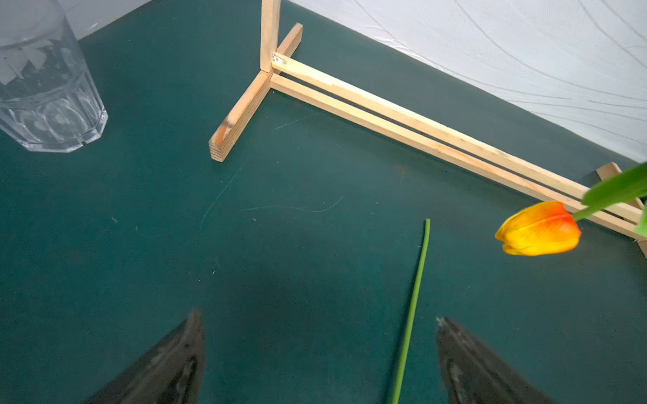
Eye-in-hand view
The distance from the camera to pixel (492, 206) is 307 millimeters.
Measured in 3D, the distance from pixel (307, 380) to pixel (421, 289) is 125 millimeters.
Pixel (467, 102) is at a depth of 425 millimeters.
Pixel (394, 28) lies at roughly 447 millimeters from the camera.
The distance from the camera to pixel (307, 380) is 169 millimeters.
Comparing how far pixel (590, 19) and pixel (421, 289) are from the camera, the farther is pixel (590, 19).
Relative to the camera, pixel (69, 371) sits at a depth of 141 millimeters.
